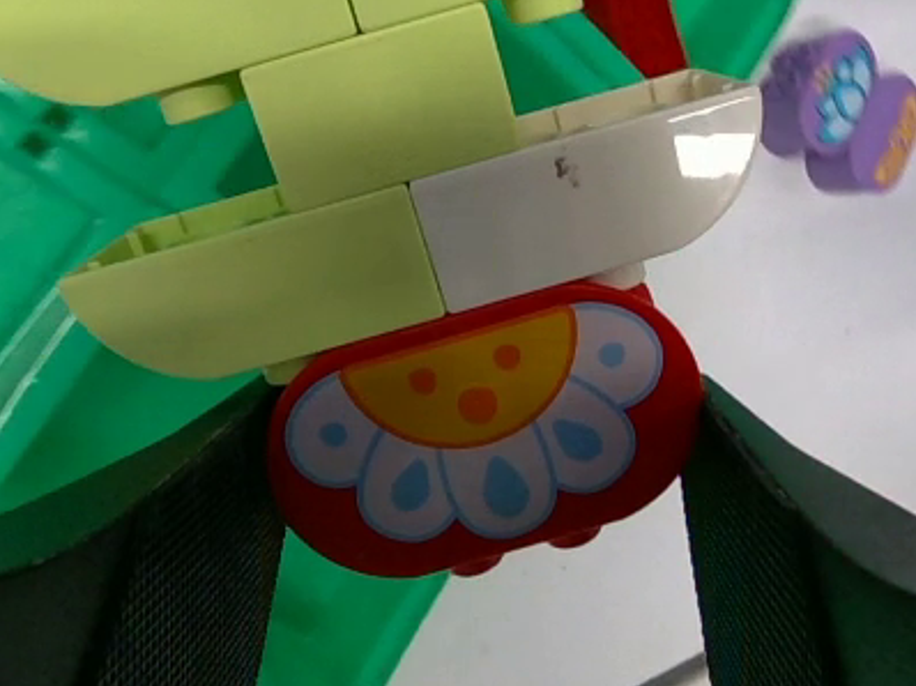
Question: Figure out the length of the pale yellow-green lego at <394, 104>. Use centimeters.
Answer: Around 3.0 centimetres.

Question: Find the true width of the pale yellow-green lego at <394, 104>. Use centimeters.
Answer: Around 1.8 centimetres.

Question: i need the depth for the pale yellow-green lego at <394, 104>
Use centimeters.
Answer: Around 11.1 centimetres.

